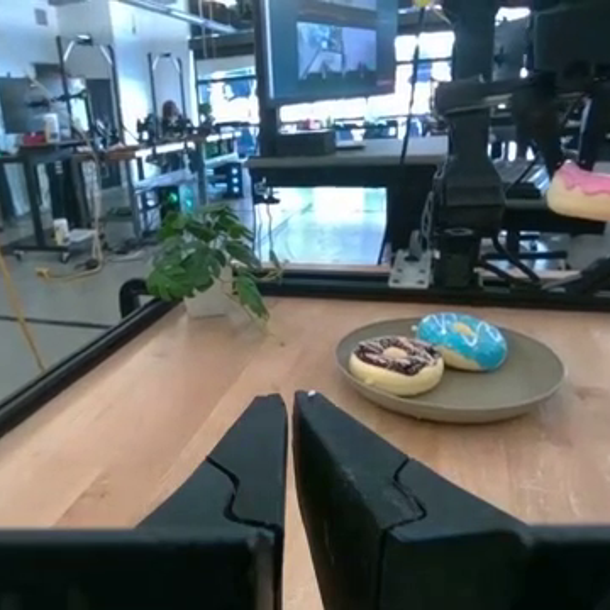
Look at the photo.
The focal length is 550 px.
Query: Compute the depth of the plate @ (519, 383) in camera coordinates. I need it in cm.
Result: In this image, the depth of the plate @ (519, 383) is roughly 47.6 centimetres.
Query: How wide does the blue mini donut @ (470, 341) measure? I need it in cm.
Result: To grasp the blue mini donut @ (470, 341), the gripper must open about 5.2 centimetres.
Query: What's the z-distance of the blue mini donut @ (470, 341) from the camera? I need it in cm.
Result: From the lens, the blue mini donut @ (470, 341) is about 49.7 centimetres away.
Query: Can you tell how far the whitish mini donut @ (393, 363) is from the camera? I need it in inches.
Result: Relative to the camera, the whitish mini donut @ (393, 363) sits at a depth of 18.5 inches.
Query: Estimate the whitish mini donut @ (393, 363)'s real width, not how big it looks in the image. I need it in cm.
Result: A grasp on the whitish mini donut @ (393, 363) requires a jaw opening of about 7.6 centimetres.
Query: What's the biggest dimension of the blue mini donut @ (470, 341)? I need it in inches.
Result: The longest side of the blue mini donut @ (470, 341) is approximately 3.1 inches.
